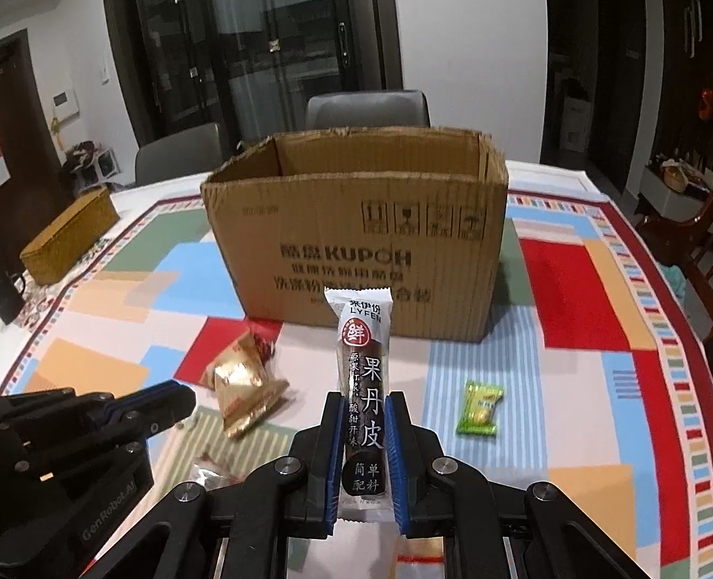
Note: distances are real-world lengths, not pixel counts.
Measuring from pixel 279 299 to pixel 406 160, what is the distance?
0.190 meters

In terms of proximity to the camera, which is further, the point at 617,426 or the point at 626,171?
the point at 626,171

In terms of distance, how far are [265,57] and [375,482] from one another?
173.5cm

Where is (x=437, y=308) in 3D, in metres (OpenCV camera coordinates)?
(0.064, 0.015, 0.259)

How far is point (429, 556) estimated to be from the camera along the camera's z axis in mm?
152

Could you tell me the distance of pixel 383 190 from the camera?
20.5cm

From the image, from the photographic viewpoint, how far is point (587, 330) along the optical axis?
0.272 metres

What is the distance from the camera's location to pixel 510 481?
0.610ft

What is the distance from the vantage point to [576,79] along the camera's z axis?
91.86 inches

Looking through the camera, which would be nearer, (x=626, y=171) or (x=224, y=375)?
(x=224, y=375)

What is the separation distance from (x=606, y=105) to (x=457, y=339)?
3.370 metres

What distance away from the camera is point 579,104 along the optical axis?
7.709 ft

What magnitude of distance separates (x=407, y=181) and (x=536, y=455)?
21.2cm

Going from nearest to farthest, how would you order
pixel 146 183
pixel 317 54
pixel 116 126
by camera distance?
pixel 146 183 → pixel 317 54 → pixel 116 126

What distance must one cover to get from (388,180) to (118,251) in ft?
1.956

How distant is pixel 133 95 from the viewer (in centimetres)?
140.1

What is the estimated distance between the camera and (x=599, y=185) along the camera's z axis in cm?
214.3

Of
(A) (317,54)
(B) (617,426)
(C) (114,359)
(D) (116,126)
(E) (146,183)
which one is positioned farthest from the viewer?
(D) (116,126)

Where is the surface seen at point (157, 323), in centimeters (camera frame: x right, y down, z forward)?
(-24.5, 3.7, 35.7)

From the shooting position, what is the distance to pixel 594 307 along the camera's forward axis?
292 millimetres

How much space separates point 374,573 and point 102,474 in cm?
17.1

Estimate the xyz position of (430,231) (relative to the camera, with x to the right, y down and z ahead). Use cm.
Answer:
(4.9, -3.9, 21.6)

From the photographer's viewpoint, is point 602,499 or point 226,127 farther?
point 226,127
